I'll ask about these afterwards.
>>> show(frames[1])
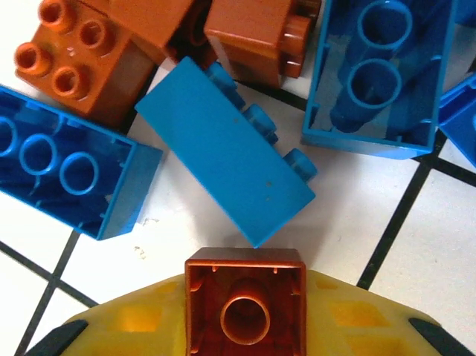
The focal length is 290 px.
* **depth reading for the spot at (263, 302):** 7.7 cm
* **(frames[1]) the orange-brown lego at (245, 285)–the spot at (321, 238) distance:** 3.1 cm
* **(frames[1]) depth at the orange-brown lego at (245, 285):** 8.4 cm
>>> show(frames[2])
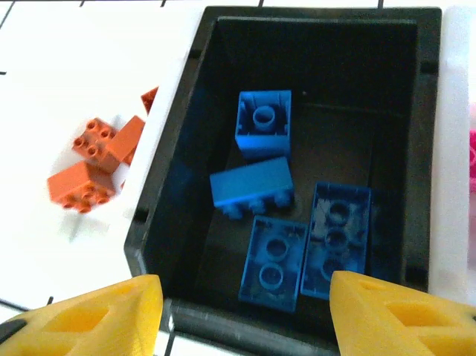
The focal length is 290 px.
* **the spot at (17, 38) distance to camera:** 32.0 cm
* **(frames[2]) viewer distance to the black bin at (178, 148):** 14.4 cm
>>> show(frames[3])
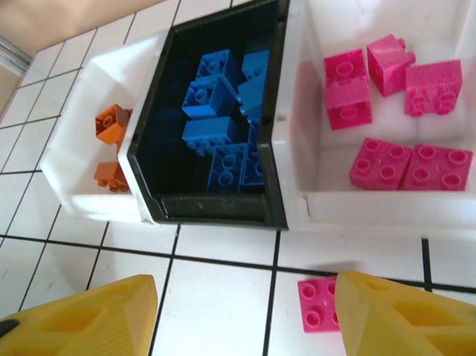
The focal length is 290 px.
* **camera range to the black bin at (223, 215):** 22.2 cm
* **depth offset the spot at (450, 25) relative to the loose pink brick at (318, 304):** 3.5 cm
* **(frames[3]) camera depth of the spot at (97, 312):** 6.8 cm
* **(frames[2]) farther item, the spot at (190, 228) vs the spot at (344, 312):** the spot at (190, 228)
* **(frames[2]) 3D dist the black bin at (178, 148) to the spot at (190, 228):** 5.1 cm
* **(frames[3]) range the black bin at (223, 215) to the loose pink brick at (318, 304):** 8.9 cm
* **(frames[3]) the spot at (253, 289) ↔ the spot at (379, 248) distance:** 9.6 cm
